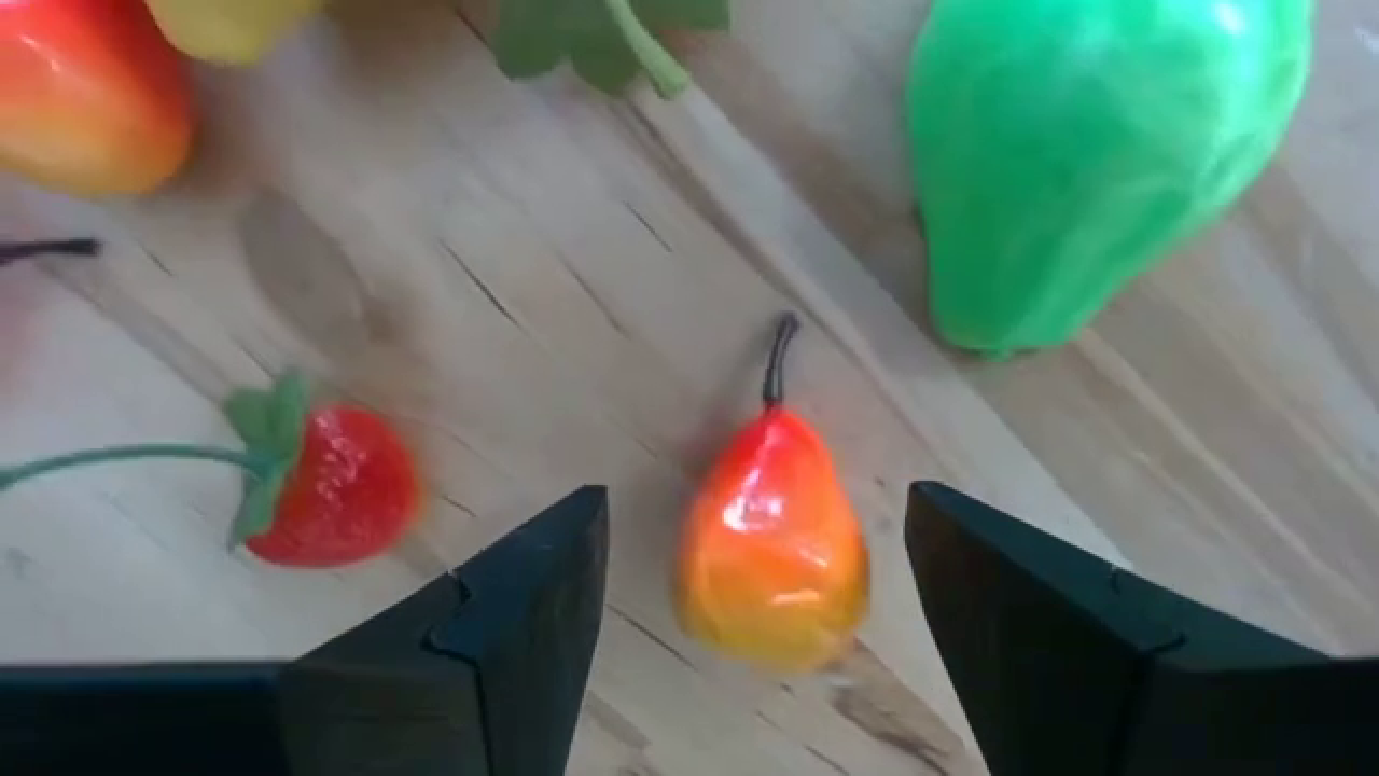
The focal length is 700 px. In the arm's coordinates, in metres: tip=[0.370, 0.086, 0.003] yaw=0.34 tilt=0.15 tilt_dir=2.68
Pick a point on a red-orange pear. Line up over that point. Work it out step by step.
Red-orange pear: at (770, 546)
Where the gripper would land: (770, 505)
Offset right in the picture ≈ 0.000 m
Offset up in the picture ≈ 0.000 m
Picture right, in the arm's axes = (cos(yaw), sin(yaw)) = (cos(0.34), sin(0.34)) = (0.943, 0.333)
Picture up, in the arm's axes = (-sin(yaw), cos(yaw)) = (-0.333, 0.943)
Move = offset right × picture right + offset up × picture up = 0.000 × (0.943, 0.333) + 0.000 × (-0.333, 0.943) = (0.000, 0.000) m
New position = tip + move = (0.370, 0.086) + (0.000, 0.000) = (0.370, 0.086) m
Length of the move = √(0.000² + 0.000²) = 0.000 m
Lined up before moving (within 0.02 m)? 0.000 < 0.02, so yes
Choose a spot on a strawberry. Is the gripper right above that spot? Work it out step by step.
Strawberry: at (326, 486)
Where the gripper would land: (770, 505)
Offset right in the picture ≈ -0.067 m
Offset up in the picture ≈ 0.006 m
Picture right, in the arm's axes = (cos(yaw), sin(yaw)) = (cos(0.34), sin(0.34)) = (0.943, 0.333)
Picture up, in the arm's axes = (-sin(yaw), cos(yaw)) = (-0.333, 0.943)
Move = offset right × picture right + offset up × picture up = -0.067 × (0.943, 0.333) + 0.006 × (-0.333, 0.943) = (-0.065, -0.017) m
New position = tip + move = (0.370, 0.086) + (-0.065, -0.017) = (0.305, 0.069) m
Length of the move = √((-0.065)² + (-0.017)²) = 0.067 m
Lined up (within 0.02 m)? 0.067 ≥ 0.02, so no
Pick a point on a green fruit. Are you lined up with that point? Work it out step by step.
Green fruit: at (1099, 149)
Where the gripper would land: (770, 505)
Offset right in the picture ≈ 0.039 m
Offset up in the picture ≈ 0.052 m
Picture right, in the arm's axes = (cos(yaw), sin(yaw)) = (cos(0.34), sin(0.34)) = (0.943, 0.333)
Picture up, in the arm's axes = (-sin(yaw), cos(yaw)) = (-0.333, 0.943)
Move = offset right × picture right + offset up × picture up = 0.039 × (0.943, 0.333) + 0.052 × (-0.333, 0.943) = (0.019, 0.062) m
New position = tip + move = (0.370, 0.086) + (0.019, 0.062) = (0.389, 0.148) m
Length of the move = √(0.019² + 0.062²) = 0.065 m
Lined up (within 0.02 m)? 0.065 ≥ 0.02, so no
